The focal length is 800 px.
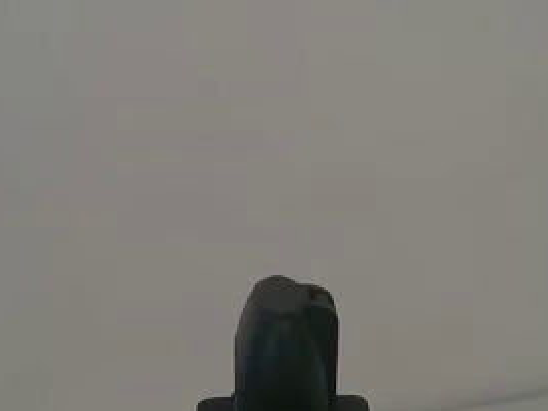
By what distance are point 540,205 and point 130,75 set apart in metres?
0.271

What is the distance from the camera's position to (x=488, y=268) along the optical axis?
52.1 centimetres

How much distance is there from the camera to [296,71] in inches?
19.58

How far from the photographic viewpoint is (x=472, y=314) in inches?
21.05

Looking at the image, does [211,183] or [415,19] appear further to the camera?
[211,183]

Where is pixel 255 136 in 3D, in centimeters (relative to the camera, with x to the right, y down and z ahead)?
(-1.2, -4.3, 51.7)

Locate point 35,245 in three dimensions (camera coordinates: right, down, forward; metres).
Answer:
(-0.174, 0.030, 0.575)

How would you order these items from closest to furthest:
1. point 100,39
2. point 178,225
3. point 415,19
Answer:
point 415,19 → point 100,39 → point 178,225

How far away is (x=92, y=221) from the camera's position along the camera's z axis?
22.01 inches

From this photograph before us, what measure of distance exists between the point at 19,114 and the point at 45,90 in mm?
27

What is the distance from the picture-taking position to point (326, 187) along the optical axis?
0.520 m

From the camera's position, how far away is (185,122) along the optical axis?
0.521 meters

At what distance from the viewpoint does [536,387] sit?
0.545 metres

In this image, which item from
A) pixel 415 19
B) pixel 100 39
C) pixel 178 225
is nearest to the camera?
pixel 415 19

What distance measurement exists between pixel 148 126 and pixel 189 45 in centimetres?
6.1

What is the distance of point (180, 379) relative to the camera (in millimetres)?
595

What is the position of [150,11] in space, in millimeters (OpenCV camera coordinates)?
(-77, -119, 499)

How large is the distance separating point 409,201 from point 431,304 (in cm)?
7.6

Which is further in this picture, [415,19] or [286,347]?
[415,19]

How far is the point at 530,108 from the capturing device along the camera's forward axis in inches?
18.96

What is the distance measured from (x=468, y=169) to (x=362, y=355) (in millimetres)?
152

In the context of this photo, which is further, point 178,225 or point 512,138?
point 178,225

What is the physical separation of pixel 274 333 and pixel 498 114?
0.372 m
